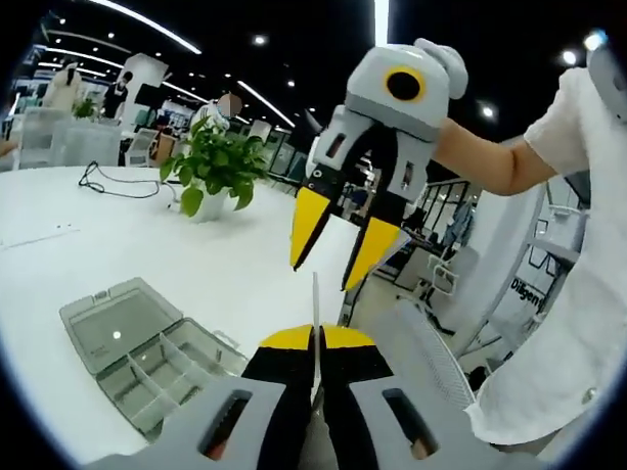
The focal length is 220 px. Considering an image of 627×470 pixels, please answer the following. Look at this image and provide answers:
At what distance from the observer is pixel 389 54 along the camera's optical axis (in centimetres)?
9.1

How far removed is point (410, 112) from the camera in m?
0.122

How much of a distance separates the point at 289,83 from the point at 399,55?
15.991 ft

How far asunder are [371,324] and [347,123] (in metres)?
0.299

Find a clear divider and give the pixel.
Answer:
(316,304)

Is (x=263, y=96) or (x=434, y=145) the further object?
(x=263, y=96)

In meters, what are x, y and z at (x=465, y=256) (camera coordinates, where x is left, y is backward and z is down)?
(-1.775, -2.050, 0.268)

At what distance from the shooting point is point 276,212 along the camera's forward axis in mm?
1117

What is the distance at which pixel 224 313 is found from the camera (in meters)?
0.322

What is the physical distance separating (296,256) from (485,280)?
7.673ft

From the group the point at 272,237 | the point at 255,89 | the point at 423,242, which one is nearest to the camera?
the point at 272,237

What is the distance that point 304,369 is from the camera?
0.220 ft

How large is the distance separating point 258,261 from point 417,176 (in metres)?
0.477

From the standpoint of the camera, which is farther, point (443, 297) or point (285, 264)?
point (443, 297)

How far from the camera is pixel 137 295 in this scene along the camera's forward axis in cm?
22.6

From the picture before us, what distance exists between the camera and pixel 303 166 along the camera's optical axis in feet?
6.370

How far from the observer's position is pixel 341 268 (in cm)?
73.3

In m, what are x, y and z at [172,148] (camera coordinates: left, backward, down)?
(3.101, -3.698, -1.867)
